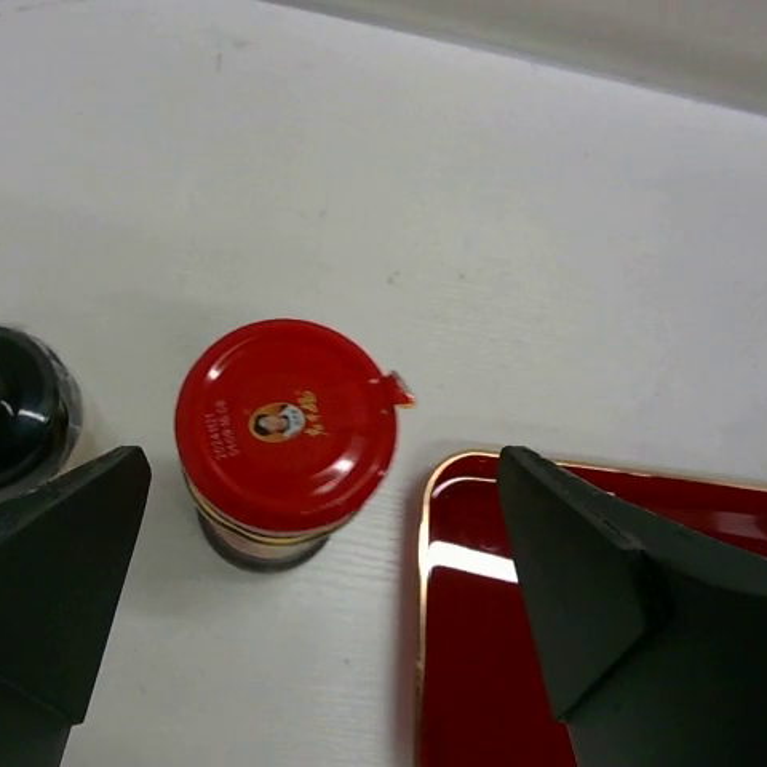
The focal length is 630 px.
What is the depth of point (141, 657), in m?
0.27
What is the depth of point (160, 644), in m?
0.28
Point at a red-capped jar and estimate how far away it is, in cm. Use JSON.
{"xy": [285, 422], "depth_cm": 17.8}
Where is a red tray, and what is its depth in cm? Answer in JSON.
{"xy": [484, 711], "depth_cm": 28.3}
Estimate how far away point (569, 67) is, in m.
0.46
